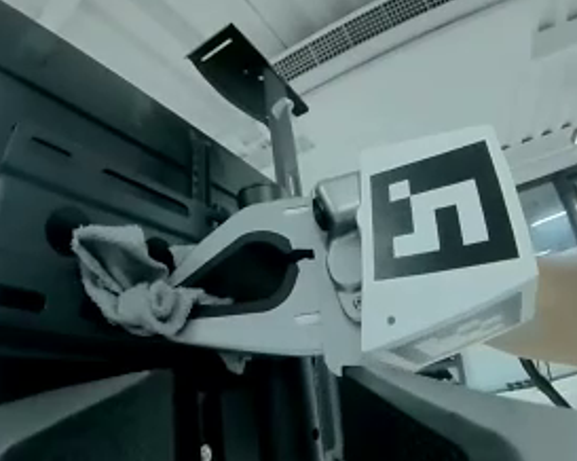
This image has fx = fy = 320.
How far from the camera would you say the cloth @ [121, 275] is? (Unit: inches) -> 6.5 inches
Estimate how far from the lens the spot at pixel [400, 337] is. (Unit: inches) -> 4.2 inches
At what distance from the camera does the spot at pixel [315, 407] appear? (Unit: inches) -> 9.7 inches
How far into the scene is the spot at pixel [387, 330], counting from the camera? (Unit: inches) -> 4.4 inches
